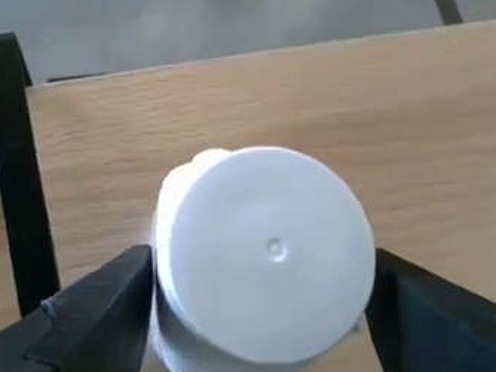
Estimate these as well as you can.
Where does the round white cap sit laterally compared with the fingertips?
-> 0.3 cm left.
